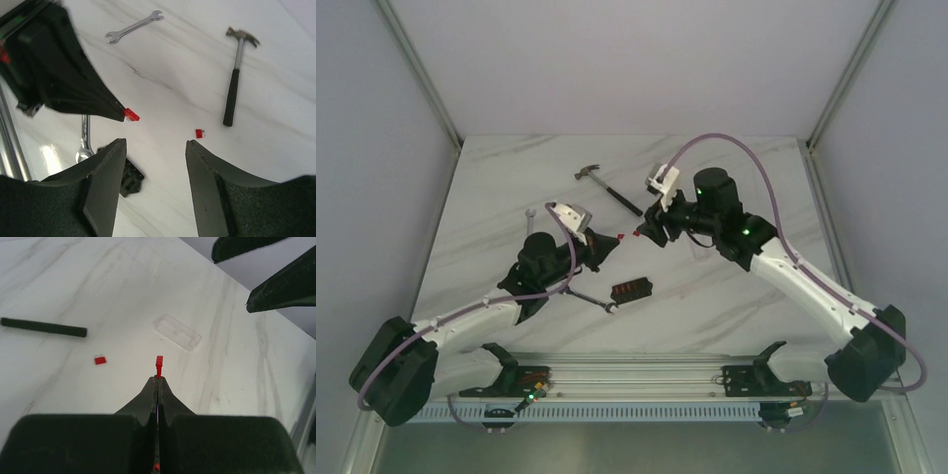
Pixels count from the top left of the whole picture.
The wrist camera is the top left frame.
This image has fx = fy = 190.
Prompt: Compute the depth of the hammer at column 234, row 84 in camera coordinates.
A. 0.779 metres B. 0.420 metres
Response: B

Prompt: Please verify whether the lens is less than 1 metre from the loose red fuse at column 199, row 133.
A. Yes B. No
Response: A

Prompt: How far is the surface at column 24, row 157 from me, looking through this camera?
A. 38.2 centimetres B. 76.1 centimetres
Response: A

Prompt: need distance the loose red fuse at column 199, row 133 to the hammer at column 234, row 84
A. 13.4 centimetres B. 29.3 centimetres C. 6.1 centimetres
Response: A

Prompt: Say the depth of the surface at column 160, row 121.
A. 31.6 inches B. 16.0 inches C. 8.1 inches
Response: B

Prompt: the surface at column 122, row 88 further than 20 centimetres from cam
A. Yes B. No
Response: A

